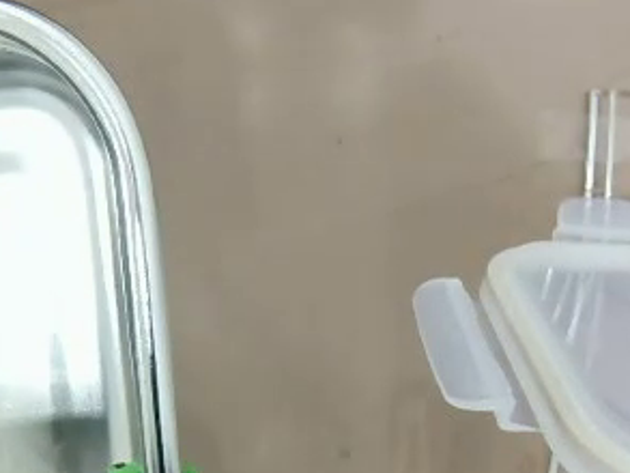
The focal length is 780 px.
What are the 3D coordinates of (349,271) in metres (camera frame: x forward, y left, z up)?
(0.292, -0.013, -0.013)

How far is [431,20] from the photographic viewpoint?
0.934ft

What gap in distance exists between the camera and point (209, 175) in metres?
0.287

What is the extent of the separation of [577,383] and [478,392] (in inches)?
1.01

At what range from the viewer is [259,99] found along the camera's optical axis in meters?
0.285

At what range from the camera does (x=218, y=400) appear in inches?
11.64

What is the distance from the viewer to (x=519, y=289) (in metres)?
0.230

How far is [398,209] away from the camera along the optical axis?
29.1 centimetres

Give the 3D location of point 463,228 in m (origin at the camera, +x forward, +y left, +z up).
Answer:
(0.293, -0.056, 0.004)

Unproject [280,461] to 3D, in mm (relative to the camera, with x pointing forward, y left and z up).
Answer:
(299, 13, -88)

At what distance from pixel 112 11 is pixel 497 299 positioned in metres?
0.172

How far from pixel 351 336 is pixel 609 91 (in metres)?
0.140

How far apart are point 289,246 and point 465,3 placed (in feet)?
0.374

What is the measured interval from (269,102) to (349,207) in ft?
0.159

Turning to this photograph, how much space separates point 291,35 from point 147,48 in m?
0.053

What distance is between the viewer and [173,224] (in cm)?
28.8

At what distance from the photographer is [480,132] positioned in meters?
0.290

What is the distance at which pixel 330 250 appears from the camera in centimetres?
29.2
